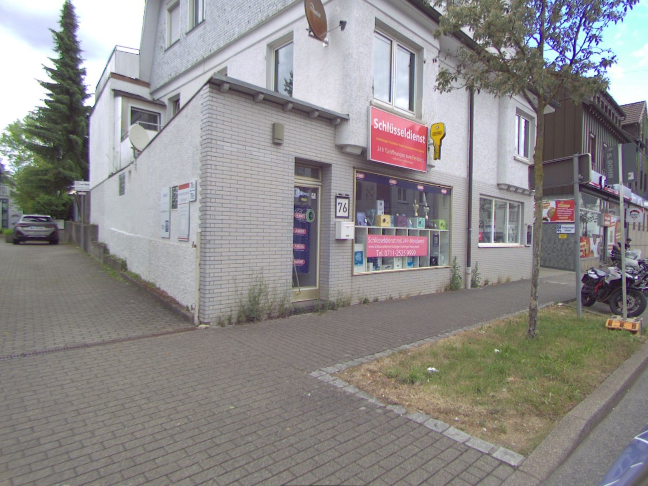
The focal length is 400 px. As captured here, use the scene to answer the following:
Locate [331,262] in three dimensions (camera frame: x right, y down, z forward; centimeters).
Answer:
(15, 36, 754)

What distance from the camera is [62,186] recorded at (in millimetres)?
21095

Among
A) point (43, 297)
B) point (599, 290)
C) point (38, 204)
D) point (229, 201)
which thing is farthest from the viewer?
point (38, 204)

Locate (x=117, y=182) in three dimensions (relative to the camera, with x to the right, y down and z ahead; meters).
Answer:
(-6.00, -1.69, 11.68)

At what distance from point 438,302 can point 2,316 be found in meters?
7.61

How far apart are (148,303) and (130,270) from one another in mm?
3282

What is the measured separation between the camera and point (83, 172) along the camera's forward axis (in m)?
21.2

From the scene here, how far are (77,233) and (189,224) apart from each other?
1605 cm

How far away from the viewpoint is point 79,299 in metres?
7.44

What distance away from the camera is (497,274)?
495 inches

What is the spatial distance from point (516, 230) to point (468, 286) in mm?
4424

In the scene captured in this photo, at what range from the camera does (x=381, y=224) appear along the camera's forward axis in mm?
8786

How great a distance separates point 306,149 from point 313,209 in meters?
1.32

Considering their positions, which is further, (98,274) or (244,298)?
(98,274)

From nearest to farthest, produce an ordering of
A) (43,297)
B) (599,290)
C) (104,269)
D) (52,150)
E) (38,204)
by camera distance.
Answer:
(43,297), (599,290), (104,269), (52,150), (38,204)

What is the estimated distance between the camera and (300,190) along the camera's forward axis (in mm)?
8214

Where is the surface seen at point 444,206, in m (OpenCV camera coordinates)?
(3.24, -0.94, 10.78)

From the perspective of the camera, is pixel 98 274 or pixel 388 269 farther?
pixel 98 274

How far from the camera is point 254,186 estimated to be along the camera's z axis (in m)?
6.27

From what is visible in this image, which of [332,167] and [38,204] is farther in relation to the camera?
[38,204]

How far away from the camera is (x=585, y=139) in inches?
735

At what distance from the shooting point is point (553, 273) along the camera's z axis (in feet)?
53.6

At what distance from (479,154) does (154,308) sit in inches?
372
